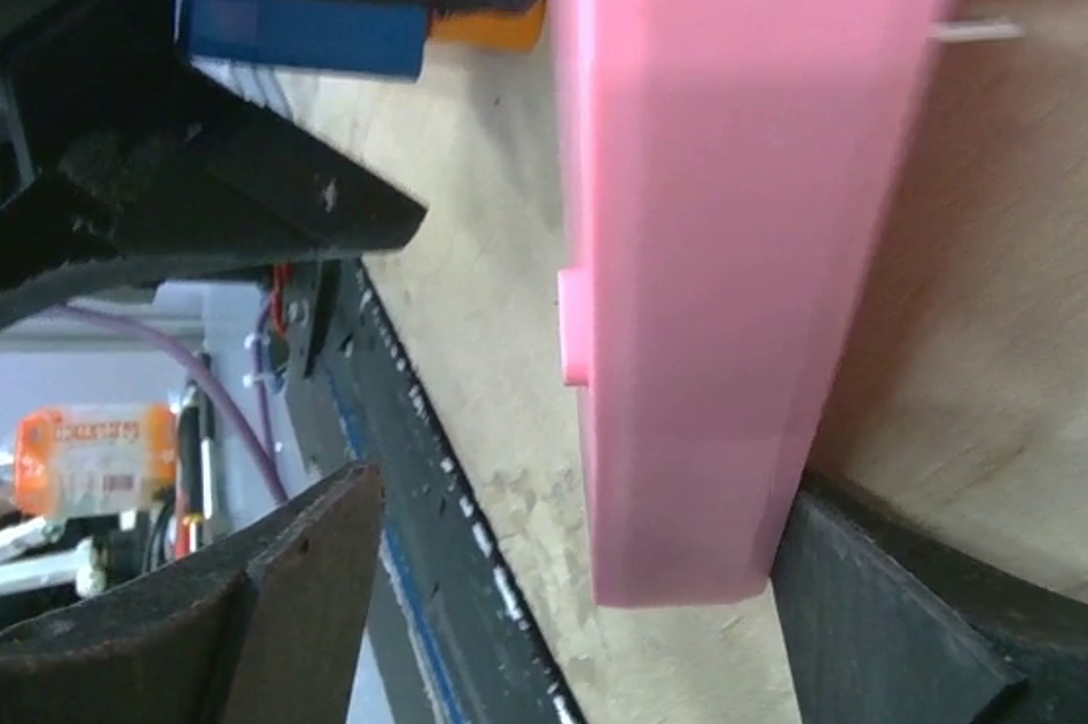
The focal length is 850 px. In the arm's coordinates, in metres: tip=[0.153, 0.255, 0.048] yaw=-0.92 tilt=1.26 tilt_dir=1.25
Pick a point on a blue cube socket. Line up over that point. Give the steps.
Blue cube socket: at (271, 28)
Spot straight below the gripper: (739, 463)
Gap right in the image ≈ -0.076 m
Gap up in the image ≈ 0.102 m
Image right, in the arm's axes = (cos(yaw), sin(yaw)) = (cos(-0.92), sin(-0.92)) = (0.606, -0.796)
Image up, in the arm's axes = (-sin(yaw), cos(yaw)) = (0.796, 0.606)
Move = gap right × image right + gap up × image up = -0.076 × (0.606, -0.796) + 0.102 × (0.796, 0.606) = (0.035, 0.122) m
Goal = tip + move = (0.153, 0.255) + (0.035, 0.122) = (0.188, 0.377) m
Distance to move = √(0.035² + 0.122²) = 0.127 m
Already lined up (within 0.02 m)? 0.127 ≥ 0.02, so no
